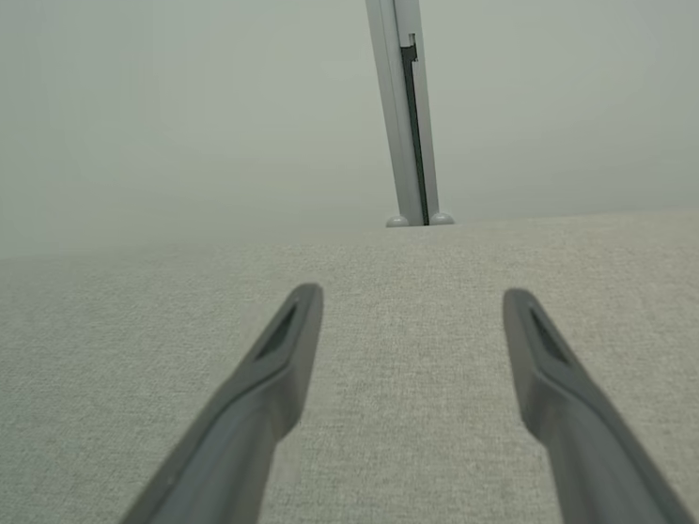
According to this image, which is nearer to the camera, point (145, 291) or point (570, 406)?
point (570, 406)

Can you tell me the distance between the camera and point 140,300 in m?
0.382

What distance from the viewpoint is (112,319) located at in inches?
14.28

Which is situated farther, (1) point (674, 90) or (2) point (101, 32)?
(2) point (101, 32)

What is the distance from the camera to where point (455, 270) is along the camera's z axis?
33.1 centimetres

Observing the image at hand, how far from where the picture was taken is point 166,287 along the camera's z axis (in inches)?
15.57

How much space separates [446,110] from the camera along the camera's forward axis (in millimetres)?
626

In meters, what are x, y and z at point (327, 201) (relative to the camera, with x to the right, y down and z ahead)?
(-0.033, -0.097, 0.745)

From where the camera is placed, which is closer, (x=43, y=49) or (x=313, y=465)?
(x=313, y=465)

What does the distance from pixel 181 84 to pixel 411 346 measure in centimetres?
60.6

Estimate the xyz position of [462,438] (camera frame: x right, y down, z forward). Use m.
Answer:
(0.052, 0.081, 0.204)

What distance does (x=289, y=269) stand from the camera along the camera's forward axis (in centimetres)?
38.1

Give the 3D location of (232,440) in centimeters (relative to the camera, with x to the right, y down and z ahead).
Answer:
(-1.7, 2.6, 7.0)

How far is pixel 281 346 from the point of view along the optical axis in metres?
0.089

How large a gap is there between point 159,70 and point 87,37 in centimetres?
11.0

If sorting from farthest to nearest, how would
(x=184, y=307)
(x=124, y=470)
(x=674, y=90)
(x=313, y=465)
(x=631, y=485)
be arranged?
(x=674, y=90) → (x=184, y=307) → (x=124, y=470) → (x=313, y=465) → (x=631, y=485)

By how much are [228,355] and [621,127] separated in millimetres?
570

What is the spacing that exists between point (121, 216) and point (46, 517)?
2.365ft

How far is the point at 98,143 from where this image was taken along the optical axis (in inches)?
31.41

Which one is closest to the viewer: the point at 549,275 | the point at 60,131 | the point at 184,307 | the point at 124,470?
the point at 124,470

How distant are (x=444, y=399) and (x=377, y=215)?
1.739 feet

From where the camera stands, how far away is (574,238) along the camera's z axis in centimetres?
34.7

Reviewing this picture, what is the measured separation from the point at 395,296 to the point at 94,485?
0.192 meters
